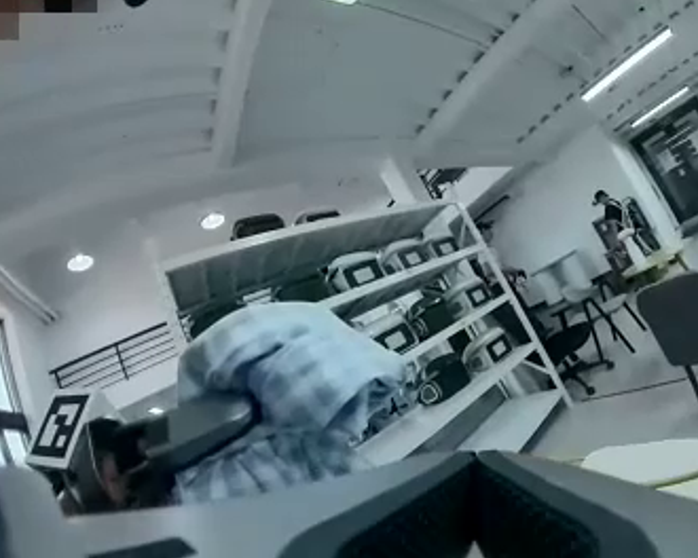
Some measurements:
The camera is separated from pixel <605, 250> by 382.3 centimeters.
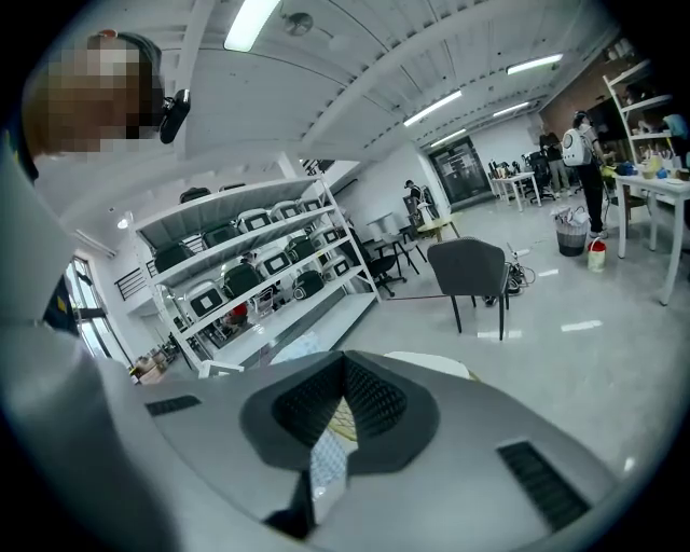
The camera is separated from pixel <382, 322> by 180.2 centimeters.
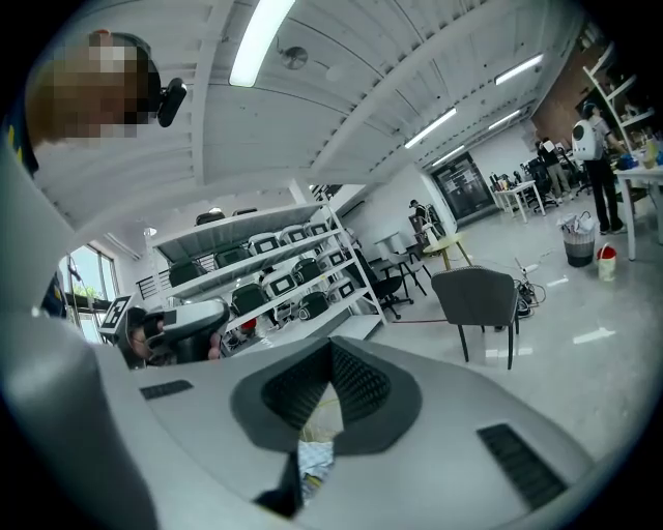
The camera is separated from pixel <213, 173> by 170.8 centimeters.
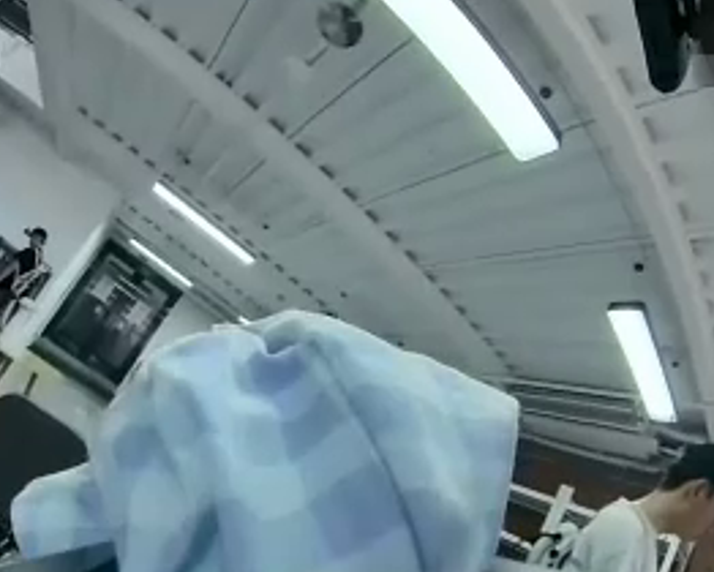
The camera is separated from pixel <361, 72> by 216.1 centimeters.
